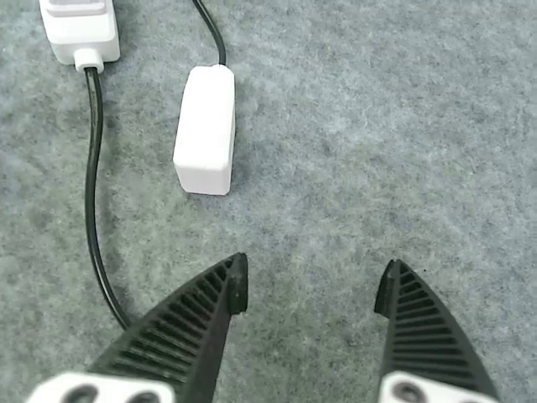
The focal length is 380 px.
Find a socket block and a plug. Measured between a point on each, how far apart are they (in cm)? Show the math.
Socket block: pixel (205, 129), depth ~ 15.3 cm
Plug: pixel (80, 28), depth ~ 16.9 cm
Difference across the image ~ 7.6 cm
Depth difference = 16.9 - 15.3 = 1.6 cm
Distance = sqrt(difference across the image**2 + depth difference**2) = sqrt(7.6**2 + 1.6**2) = 7.8 cm
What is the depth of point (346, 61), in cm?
22.1
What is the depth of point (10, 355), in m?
0.136
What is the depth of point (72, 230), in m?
0.155
